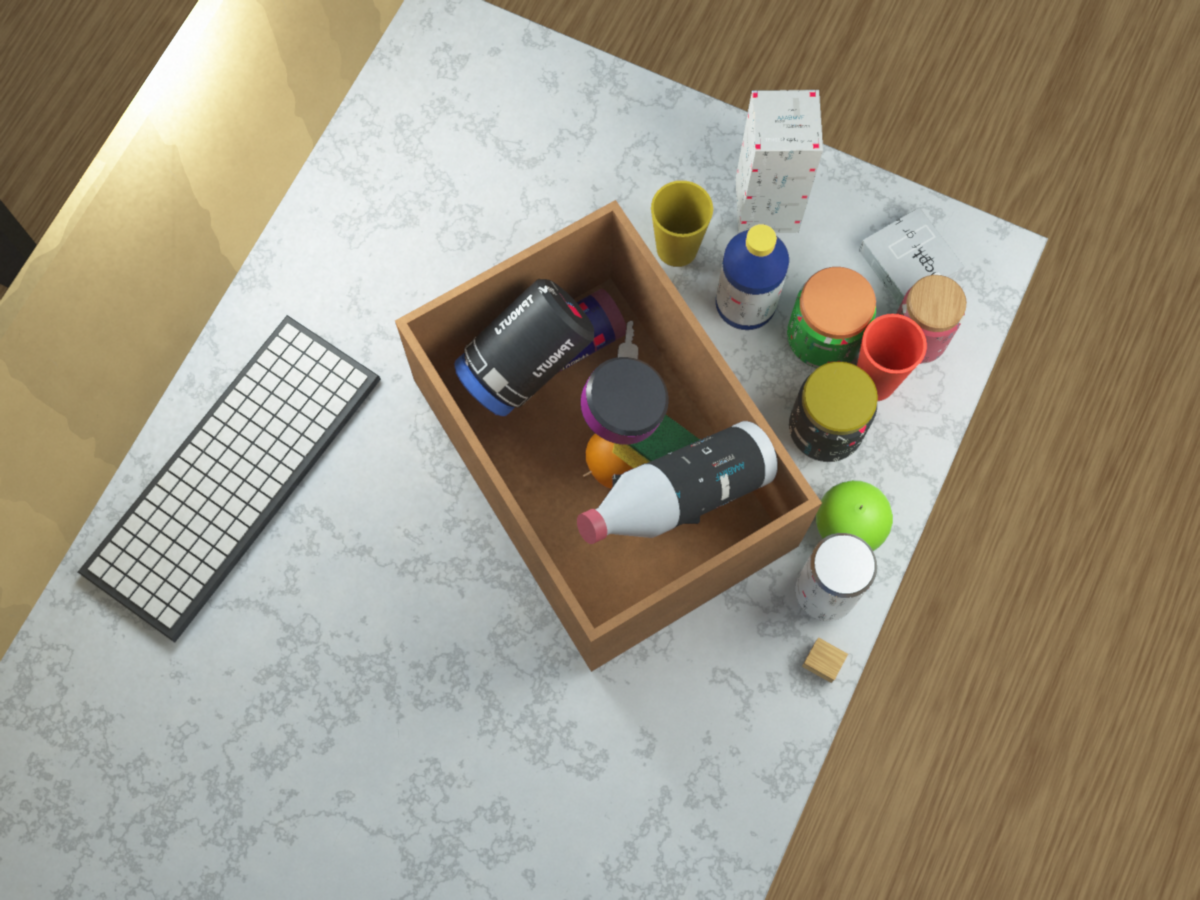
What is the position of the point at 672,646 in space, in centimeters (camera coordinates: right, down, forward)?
(7.6, 20.6, 156.0)

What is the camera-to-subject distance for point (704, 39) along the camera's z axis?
9.248 ft

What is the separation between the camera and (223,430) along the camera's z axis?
161.3cm

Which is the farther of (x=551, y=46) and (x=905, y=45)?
(x=905, y=45)

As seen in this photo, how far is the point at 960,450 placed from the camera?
256.8cm

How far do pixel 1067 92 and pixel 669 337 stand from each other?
154.4 cm

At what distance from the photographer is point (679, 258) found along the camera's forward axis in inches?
65.57

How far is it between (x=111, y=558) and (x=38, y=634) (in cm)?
10.9

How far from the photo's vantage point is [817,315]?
1.568 m

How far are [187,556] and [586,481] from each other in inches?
16.93

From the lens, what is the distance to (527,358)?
151.2 centimetres

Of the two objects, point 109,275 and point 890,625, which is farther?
point 890,625

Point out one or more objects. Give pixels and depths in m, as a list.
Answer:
- keyboard (229, 478): 1.597 m
- bottle (751, 278): 1.556 m

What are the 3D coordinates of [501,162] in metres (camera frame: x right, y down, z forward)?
(-0.115, -0.335, 1.735)

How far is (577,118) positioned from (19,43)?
1550mm

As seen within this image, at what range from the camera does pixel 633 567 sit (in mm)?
1583

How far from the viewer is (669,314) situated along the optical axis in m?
1.540

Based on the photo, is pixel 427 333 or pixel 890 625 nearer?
pixel 427 333
